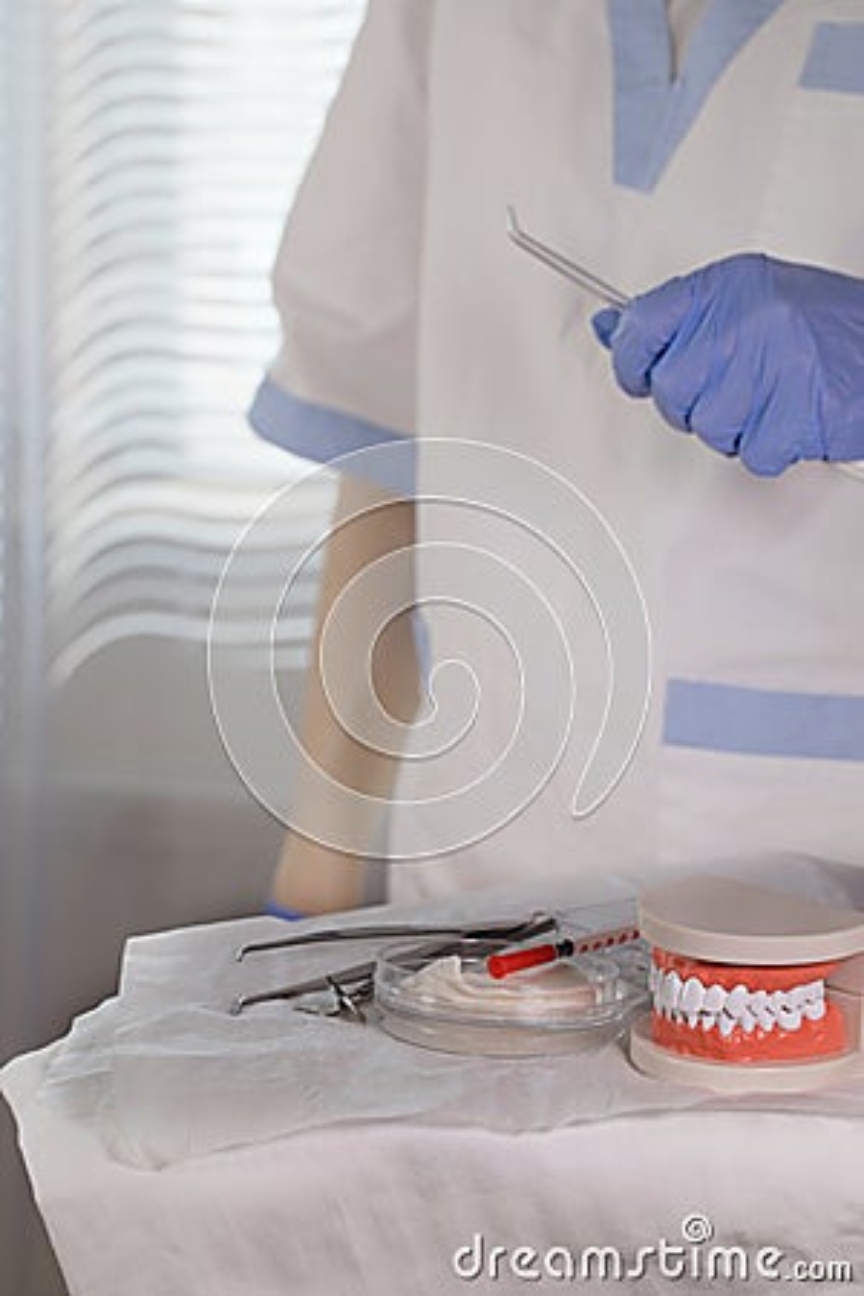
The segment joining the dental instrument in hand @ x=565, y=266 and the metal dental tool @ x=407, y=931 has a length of 26 centimetres.
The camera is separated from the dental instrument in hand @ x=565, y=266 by 135 centimetres.
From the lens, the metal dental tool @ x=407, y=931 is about 129 centimetres away.
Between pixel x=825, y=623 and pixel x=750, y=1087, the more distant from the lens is pixel x=825, y=623.
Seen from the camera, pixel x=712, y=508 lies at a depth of 148 centimetres.
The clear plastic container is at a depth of 118 centimetres.
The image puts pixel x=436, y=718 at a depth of 155 centimetres.
